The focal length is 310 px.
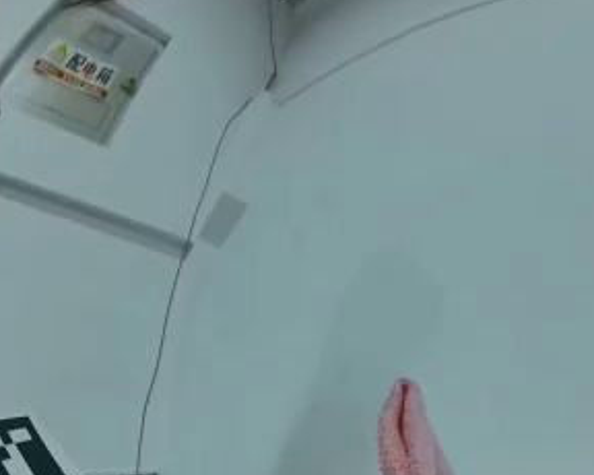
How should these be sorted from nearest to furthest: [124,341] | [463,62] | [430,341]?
[430,341] < [463,62] < [124,341]

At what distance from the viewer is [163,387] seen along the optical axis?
1036mm

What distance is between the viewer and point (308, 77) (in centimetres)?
133.5

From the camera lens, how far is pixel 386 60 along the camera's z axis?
3.259 feet

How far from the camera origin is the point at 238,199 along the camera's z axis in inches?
48.05

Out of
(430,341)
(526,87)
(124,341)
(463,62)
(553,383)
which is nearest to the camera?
(553,383)

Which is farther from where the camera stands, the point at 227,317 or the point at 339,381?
the point at 227,317

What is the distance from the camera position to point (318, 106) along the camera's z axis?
116.1cm

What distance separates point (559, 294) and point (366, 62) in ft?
3.31

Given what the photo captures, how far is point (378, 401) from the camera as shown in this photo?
20.24 inches

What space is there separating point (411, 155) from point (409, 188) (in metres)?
0.09

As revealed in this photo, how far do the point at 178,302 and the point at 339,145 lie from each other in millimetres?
755

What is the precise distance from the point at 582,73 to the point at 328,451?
38.40 inches

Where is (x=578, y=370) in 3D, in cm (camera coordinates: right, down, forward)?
(37.9, 16.2, 28.0)

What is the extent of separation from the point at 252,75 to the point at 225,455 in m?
1.54

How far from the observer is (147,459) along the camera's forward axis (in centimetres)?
91.6

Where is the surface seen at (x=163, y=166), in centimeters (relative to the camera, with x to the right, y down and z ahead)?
(-47.3, -26.2, 119.3)

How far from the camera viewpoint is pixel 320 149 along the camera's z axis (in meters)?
1.02

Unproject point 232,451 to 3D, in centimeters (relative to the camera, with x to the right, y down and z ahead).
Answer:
(-23.1, 58.8, 79.7)

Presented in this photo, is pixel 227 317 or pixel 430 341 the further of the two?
pixel 227 317

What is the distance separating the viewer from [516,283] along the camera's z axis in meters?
0.41

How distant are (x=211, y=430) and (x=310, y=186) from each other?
81.4cm

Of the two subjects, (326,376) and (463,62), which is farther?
(463,62)
